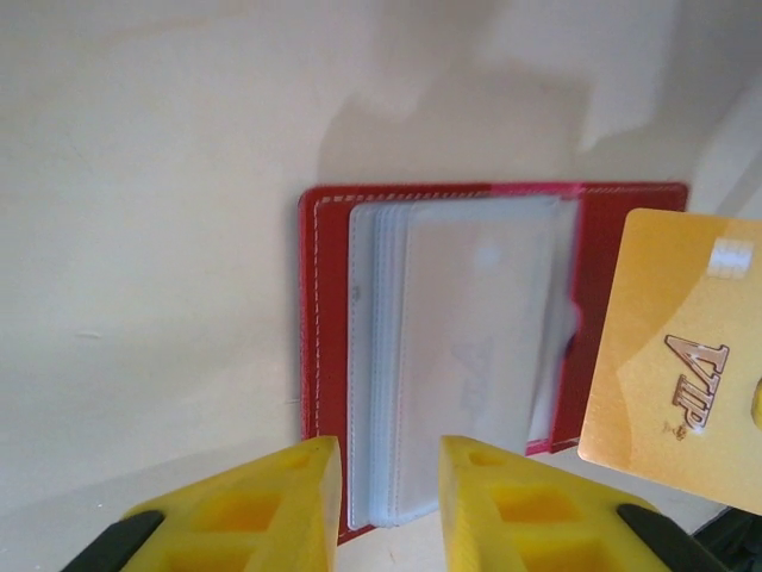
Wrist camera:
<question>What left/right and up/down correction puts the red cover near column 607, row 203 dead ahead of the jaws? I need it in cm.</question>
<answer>right: 7.6 cm / up: 2.8 cm</answer>
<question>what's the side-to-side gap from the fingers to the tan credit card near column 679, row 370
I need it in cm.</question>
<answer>right: 8.7 cm</answer>
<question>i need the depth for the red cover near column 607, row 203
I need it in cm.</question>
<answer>about 16.1 cm</answer>
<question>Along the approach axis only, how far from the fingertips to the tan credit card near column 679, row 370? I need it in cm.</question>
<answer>about 4.5 cm</answer>
